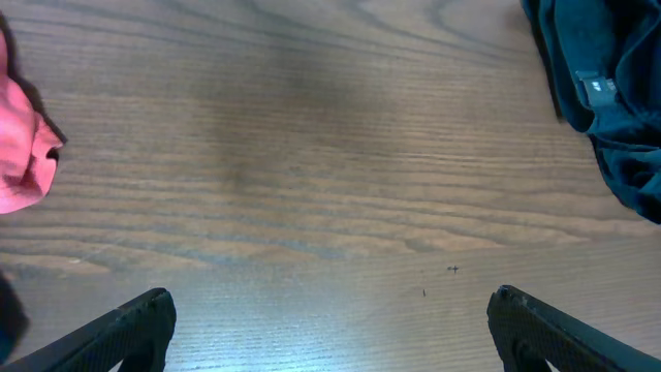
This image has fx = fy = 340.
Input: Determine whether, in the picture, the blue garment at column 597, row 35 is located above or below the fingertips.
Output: Above
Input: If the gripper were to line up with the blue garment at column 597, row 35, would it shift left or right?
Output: Right
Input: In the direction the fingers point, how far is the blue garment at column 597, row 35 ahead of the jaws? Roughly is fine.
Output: 30 centimetres
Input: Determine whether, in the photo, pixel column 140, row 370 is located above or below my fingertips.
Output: Below
